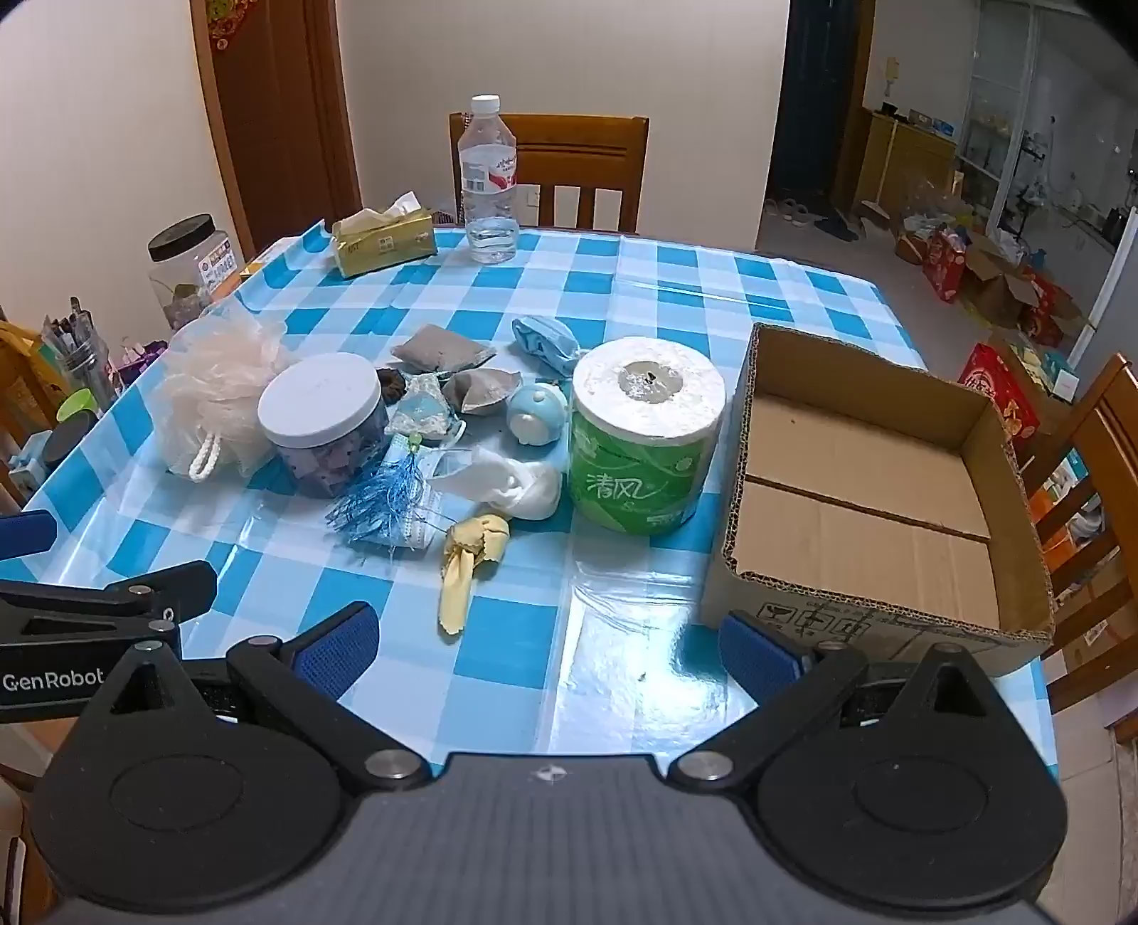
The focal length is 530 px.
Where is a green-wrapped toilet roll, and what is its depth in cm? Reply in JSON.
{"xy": [644, 438], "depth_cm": 28.8}
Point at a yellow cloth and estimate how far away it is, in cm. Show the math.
Position in the image: (469, 556)
Endpoints: (437, 614), (492, 512)
Apparent size = √((492 − 437)² + (614 − 512)²) = 116 px
True size ≈ 7.4 cm
Distance from the camera = focal length × true size / apparent size = 530 × 7.4 / 116 = 33.8 cm
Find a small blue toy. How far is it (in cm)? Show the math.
Position in the image: (538, 417)
Endpoints: (532, 446), (540, 382)
Apparent size = √((540 − 532)² + (446 − 382)²) = 64 px
True size ≈ 4.9 cm
Distance from the camera = focal length × true size / apparent size = 530 × 4.9 / 64 = 40.6 cm
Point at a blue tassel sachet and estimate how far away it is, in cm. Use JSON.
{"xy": [387, 498], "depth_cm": 34.7}
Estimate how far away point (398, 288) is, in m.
0.59
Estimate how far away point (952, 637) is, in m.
0.24
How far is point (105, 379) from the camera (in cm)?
40.2
